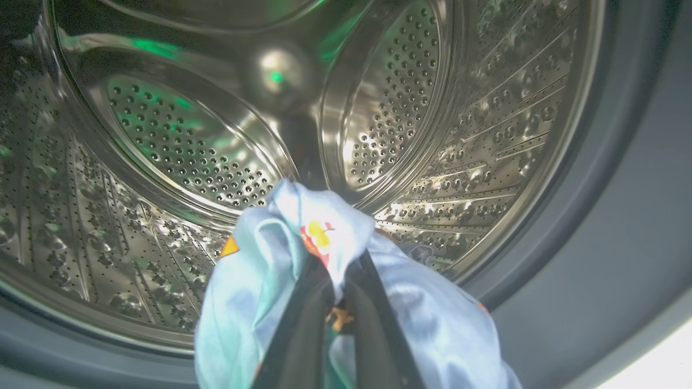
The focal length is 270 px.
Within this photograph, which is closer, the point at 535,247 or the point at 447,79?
the point at 535,247

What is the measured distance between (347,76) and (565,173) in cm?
25.8

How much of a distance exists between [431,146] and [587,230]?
10.05 inches

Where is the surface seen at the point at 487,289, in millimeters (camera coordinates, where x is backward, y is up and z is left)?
(-156, -61, -85)

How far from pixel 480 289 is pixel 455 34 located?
0.900 feet

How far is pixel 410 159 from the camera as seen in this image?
1.238ft

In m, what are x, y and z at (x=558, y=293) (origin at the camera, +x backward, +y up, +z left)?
(-0.120, -0.050, -0.100)

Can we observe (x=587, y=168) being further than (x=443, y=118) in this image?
No

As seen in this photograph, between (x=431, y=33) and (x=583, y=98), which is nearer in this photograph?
(x=583, y=98)

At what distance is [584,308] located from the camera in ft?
0.355

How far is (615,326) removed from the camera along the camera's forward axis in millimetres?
97

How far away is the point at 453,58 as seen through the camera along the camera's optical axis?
0.307 metres

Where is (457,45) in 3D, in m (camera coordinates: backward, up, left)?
(-0.297, 0.162, -0.128)

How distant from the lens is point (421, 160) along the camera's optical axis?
1.214 feet

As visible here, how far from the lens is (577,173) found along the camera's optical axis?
121 mm

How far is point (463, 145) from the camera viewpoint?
1.060 ft

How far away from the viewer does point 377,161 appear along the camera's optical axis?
0.384 metres

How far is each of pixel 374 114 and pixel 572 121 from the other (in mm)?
253

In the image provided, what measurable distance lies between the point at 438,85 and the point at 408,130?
2.65 inches

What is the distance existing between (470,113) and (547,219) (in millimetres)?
212

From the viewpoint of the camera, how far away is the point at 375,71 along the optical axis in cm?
32.9
